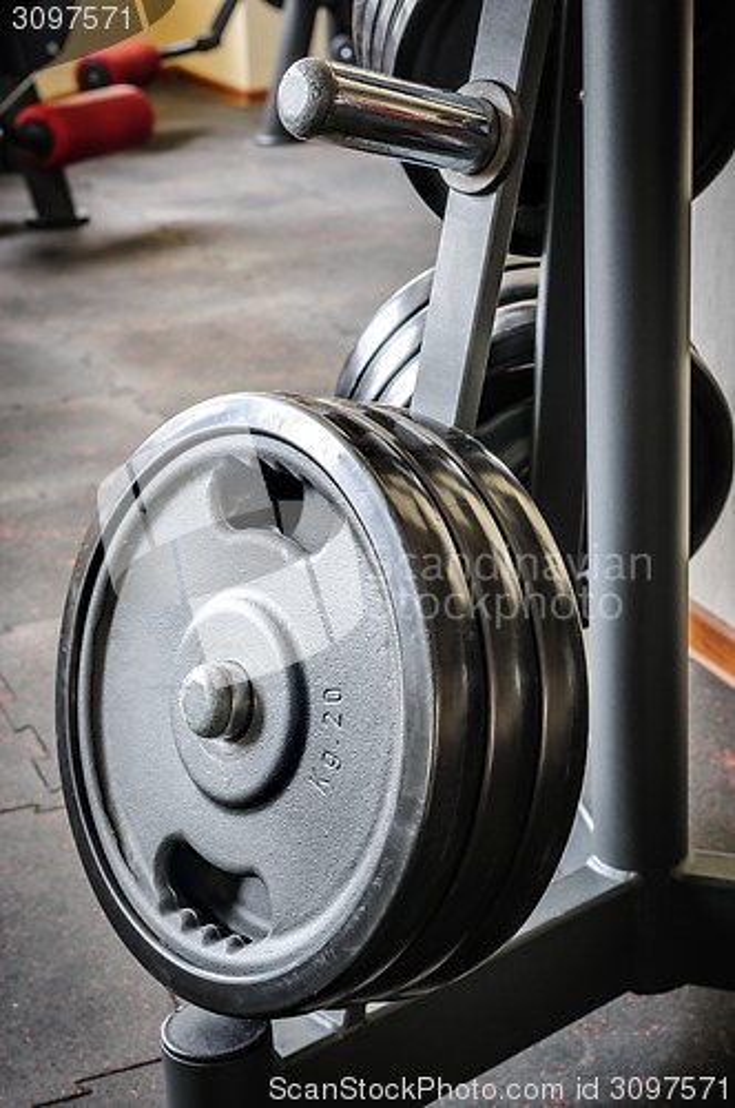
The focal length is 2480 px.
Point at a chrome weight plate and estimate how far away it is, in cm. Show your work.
Pixel: (262, 705)
Edges: (262, 399), (266, 1011)
Apparent size = √((266 − 262)² + (1011 − 399)²) = 612 px
True size ≈ 40.0 cm
Depth = focal length × true size / apparent size = 2480 × 40.0 / 612 = 162.1 cm
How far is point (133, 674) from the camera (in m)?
1.71
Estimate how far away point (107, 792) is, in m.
1.74
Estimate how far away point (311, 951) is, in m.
1.57
